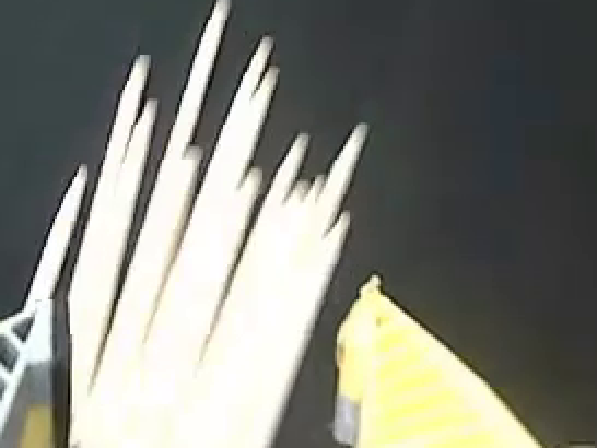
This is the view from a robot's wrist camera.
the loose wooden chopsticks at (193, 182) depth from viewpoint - 32 cm.
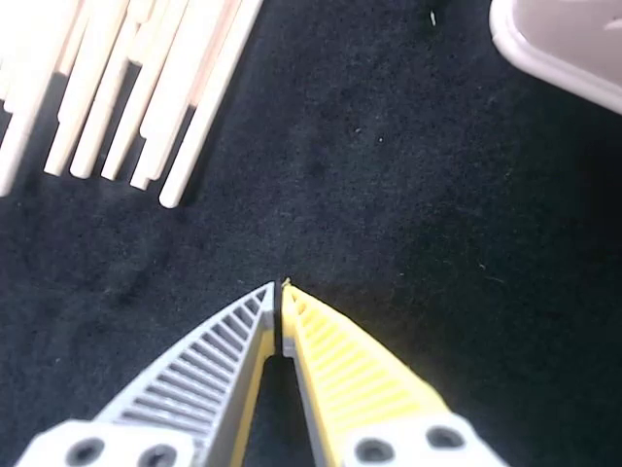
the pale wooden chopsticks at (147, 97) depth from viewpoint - 16 cm.
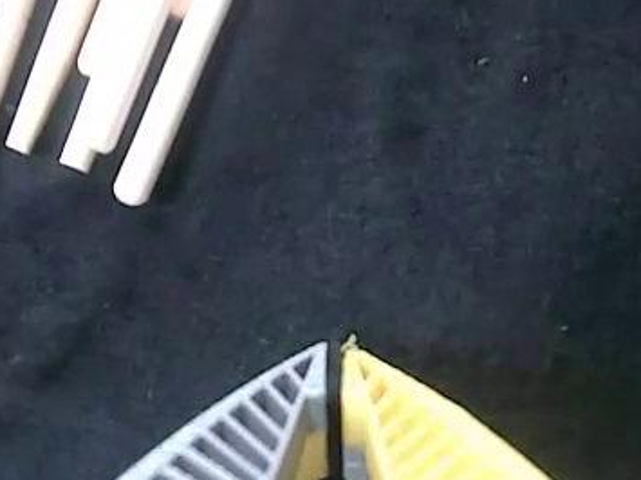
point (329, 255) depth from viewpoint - 15 cm.
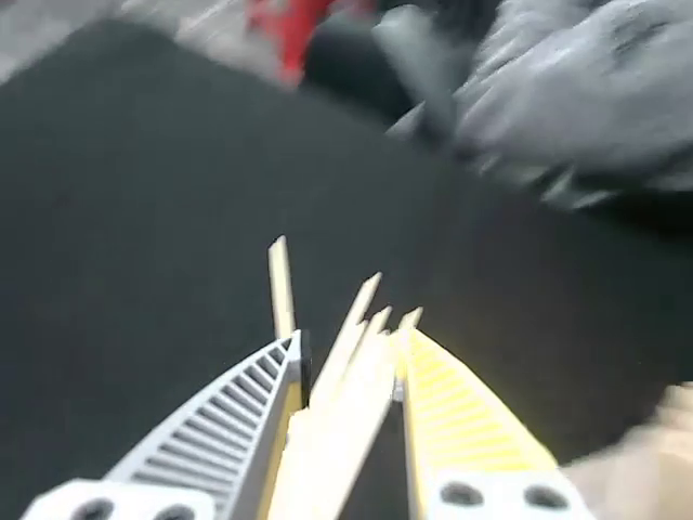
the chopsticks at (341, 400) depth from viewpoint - 31 cm.
